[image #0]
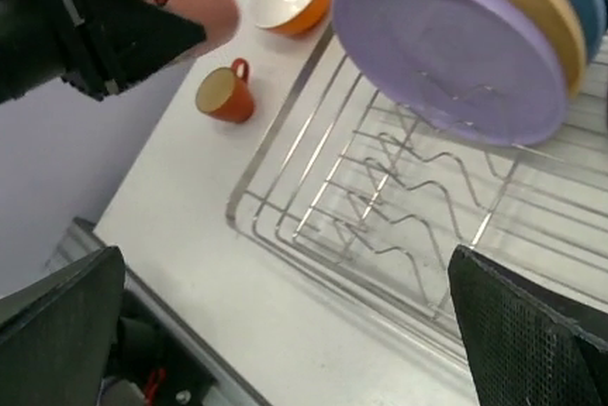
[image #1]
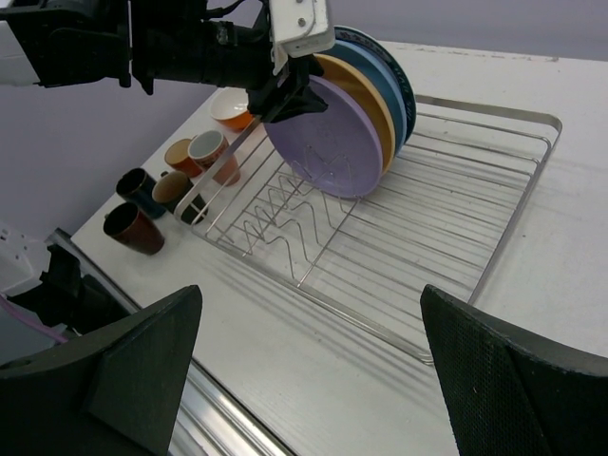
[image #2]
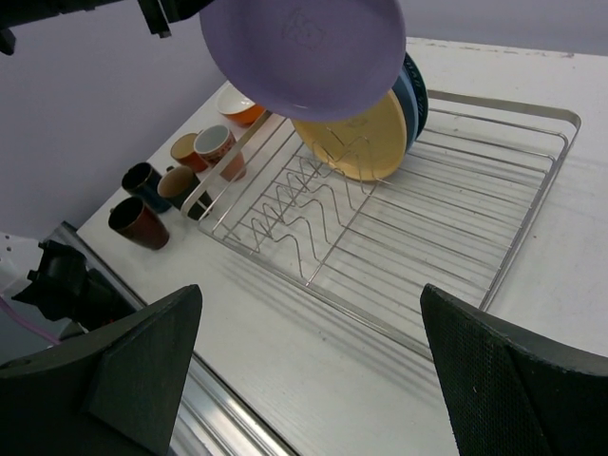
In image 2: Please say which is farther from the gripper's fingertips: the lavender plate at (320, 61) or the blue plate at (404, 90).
The blue plate.
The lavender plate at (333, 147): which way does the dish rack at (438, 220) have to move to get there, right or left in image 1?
Left.
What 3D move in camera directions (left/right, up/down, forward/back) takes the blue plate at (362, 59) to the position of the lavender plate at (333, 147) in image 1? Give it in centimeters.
3.0 cm left; 8.7 cm down; 7.5 cm forward.
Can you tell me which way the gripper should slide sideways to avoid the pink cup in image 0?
Right.
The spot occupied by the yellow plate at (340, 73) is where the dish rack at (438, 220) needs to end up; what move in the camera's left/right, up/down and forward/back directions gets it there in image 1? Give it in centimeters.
13.7 cm left; 16.9 cm up; 7.0 cm back.
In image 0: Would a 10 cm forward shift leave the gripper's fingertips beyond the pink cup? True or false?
False.
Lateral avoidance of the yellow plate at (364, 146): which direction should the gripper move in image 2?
Left.
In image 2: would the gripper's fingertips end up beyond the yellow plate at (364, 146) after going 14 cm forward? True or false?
False.
